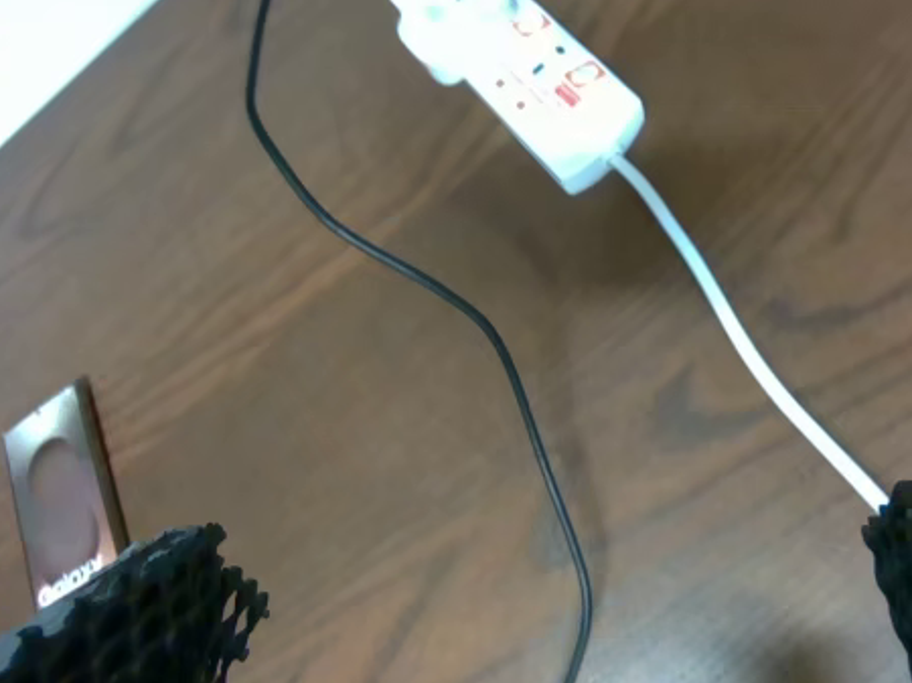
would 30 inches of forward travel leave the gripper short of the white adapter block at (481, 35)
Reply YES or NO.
NO
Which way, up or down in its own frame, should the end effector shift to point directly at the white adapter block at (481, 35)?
up
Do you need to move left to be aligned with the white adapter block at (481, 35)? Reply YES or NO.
YES
